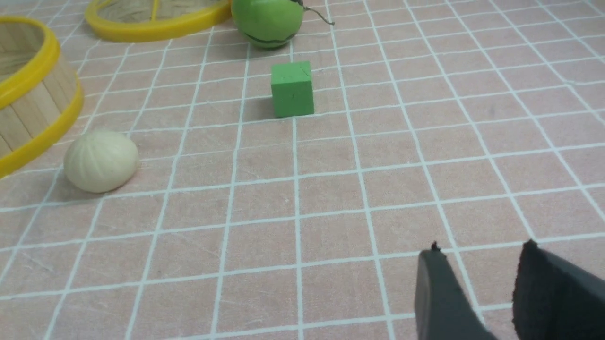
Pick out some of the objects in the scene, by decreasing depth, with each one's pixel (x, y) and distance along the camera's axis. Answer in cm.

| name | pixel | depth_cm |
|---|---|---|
| yellow round tray | [41, 97] | 37.0 |
| green cube | [292, 89] | 36.6 |
| white garlic bulb | [97, 161] | 31.4 |

